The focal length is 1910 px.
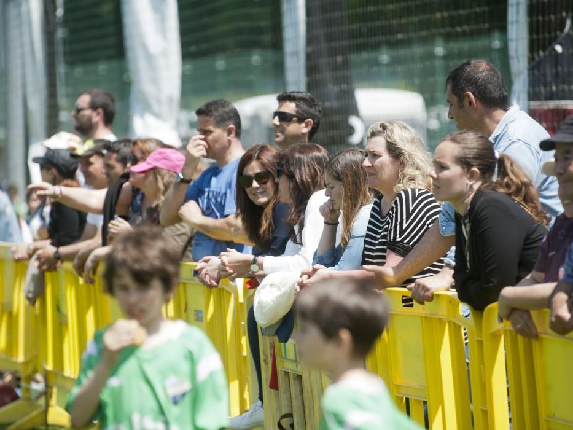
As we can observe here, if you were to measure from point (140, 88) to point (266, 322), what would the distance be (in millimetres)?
11252

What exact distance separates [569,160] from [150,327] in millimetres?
1791

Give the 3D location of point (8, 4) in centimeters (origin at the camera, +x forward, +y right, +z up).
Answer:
(3027, -442, 334)

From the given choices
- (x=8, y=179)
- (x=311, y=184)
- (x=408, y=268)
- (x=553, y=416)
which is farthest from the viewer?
(x=8, y=179)

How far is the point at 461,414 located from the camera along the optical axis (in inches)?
315

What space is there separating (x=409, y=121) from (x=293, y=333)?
12.6m

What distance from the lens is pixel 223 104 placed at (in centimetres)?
1366

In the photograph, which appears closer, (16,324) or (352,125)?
(16,324)

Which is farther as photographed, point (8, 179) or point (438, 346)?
point (8, 179)

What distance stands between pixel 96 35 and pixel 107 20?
1.13 feet

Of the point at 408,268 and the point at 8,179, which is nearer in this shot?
the point at 408,268

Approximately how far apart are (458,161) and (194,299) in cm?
467

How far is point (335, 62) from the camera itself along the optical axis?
20.8 meters

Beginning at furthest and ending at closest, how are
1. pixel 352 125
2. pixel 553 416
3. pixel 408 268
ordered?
pixel 352 125, pixel 408 268, pixel 553 416

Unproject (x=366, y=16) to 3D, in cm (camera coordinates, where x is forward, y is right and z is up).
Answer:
(2162, 91, 225)

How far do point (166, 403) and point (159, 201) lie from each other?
8.02 meters

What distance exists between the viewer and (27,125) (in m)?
29.3

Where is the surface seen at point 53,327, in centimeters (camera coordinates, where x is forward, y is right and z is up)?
(1577, -193, -93)

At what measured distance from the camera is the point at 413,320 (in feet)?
27.4

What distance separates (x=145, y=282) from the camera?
589cm

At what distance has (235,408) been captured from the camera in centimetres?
1170

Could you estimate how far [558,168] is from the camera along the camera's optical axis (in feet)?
22.7

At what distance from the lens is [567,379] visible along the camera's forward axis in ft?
22.0
